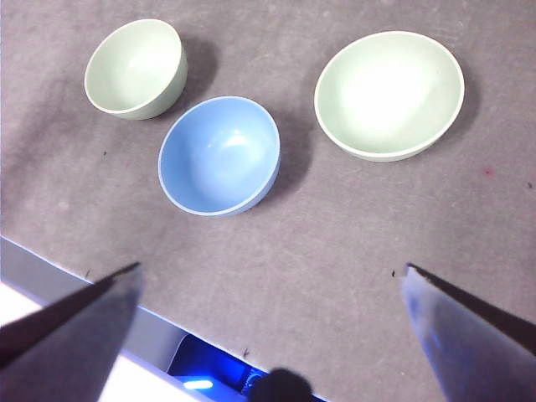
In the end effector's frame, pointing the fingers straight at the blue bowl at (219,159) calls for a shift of 6.6 cm left and 4.6 cm down.
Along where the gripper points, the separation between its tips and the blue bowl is 32.2 cm.
